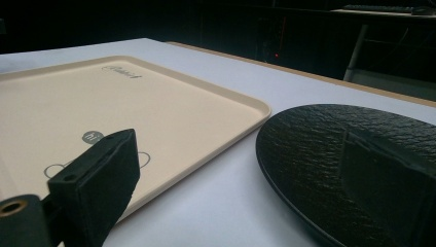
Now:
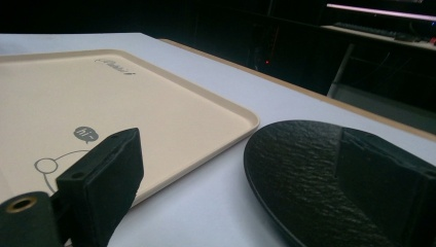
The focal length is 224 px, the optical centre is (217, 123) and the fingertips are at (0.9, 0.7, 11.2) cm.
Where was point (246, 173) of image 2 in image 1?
[259, 163]
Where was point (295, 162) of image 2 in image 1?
[313, 148]
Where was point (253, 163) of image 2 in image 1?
[267, 152]
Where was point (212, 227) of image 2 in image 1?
[227, 223]
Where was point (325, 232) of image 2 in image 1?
[353, 220]
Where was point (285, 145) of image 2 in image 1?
[300, 132]
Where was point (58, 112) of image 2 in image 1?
[66, 119]
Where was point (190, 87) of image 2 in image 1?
[197, 84]
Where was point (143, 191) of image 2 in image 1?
[148, 191]
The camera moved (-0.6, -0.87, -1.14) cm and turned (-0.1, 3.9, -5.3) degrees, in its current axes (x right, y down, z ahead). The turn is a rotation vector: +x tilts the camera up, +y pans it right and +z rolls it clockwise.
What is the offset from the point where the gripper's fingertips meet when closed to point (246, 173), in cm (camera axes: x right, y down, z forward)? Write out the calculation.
Match in image 1: (259, 163)
Lens distortion: small
Corrected for the turn = (259, 163) rotated by (0.1, -3.9, 5.3) degrees = (240, 165)
Parallax in y = 165 - 173 = -8 px, too small to triangulate
Depth ≈ 18.5 cm
Right of the camera = (x - centre x) * depth / focal length = (246 - 217) * 18.5 / 224 = 2.4 cm
Down from the camera = (y - centre y) * depth / focal length = (173 - 123) * 18.5 / 224 = 4.1 cm
From the fingertips = (right, down, depth) - fingertips = (2.4, 4.1, 18.5) - (0.9, 0.7, 11.2) = (1.5, 3.4, 7.3) cm
Between the fingers? no
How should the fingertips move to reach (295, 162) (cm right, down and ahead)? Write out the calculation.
Match in image 1: (313, 148)
Lens distortion: small
Corrected for the turn = (313, 148) rotated by (0.1, -3.9, 5.3) degrees = (293, 155)
Parallax in y = 155 - 162 = -7 px, too small to triangulate
Depth ≈ 22.9 cm
Right of the camera = (x - centre x) * depth / focal length = (295 - 217) * 22.9 / 224 = 8.0 cm
Down from the camera = (y - centre y) * depth / focal length = (162 - 123) * 22.9 / 224 = 4.0 cm
From the fingertips = (right, down, depth) - fingertips = (8.0, 4.0, 22.9) - (0.9, 0.7, 11.2) = (7.1, 3.3, 11.7) cm
Between the fingers? no
